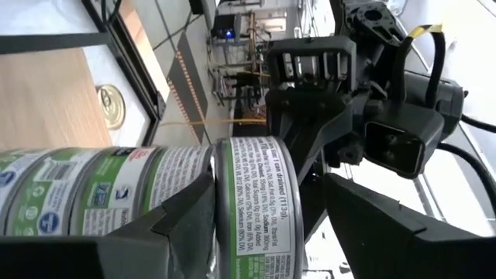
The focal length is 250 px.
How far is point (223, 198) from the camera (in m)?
0.097
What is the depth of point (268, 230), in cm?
9.6
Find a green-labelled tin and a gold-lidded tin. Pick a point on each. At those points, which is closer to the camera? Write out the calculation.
Green-labelled tin: pixel (109, 194), depth ≈ 12.7 cm
Gold-lidded tin: pixel (111, 100), depth ≈ 46.3 cm
Comparison: 12.7 < 46.3
Answer: green-labelled tin
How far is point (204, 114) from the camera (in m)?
4.272
